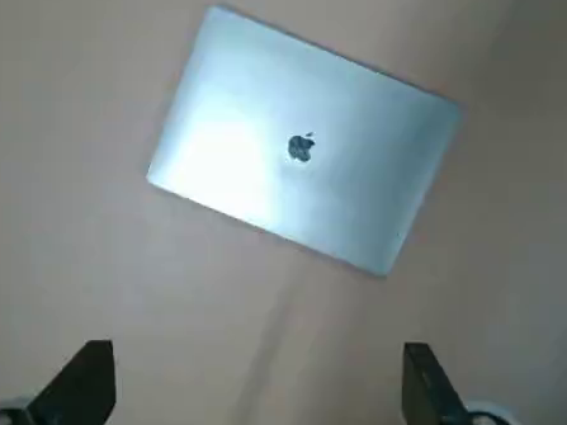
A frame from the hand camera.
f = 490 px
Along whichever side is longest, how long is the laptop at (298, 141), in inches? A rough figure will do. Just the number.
12
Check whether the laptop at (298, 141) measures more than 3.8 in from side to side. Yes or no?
yes
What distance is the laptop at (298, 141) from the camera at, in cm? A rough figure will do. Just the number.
56
